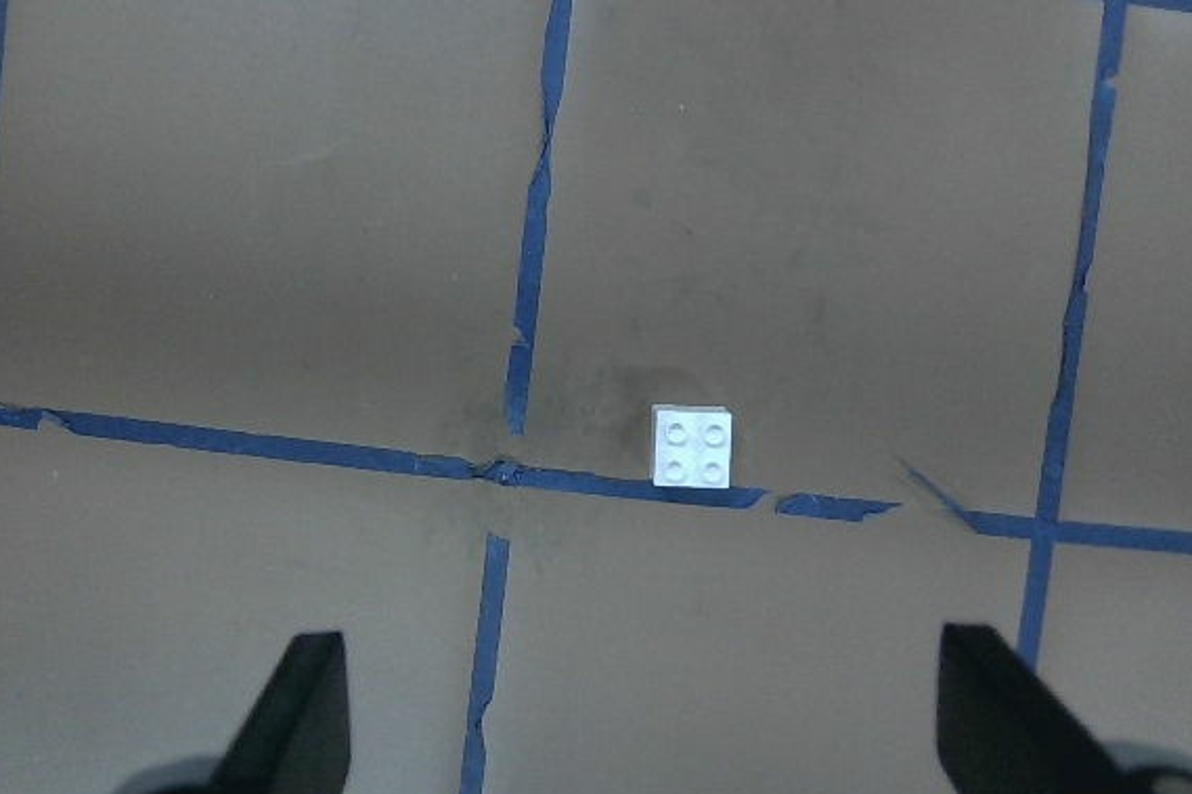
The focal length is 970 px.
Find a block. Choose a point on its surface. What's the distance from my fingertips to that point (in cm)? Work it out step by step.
Where the fingertips would meet: pixel (639, 659), depth ~ 16.0 cm
Block: pixel (694, 436), depth ~ 40.6 cm
Forward = object depth - fingertip depth = 40.6 - 16.0 = 24.6 cm
Right of the fingertips ~ 4.0 cm
Down from the fingertips ~ -0.1 cm
Straight-line distance = sqrt(forward**2 + right**2 + down**2) = sqrt(24.6**2 + 4.0**2 + (-0.1)**2) = 24.9 cm
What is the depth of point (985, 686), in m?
0.129
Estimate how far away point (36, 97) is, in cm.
41.6
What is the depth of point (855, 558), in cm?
43.0
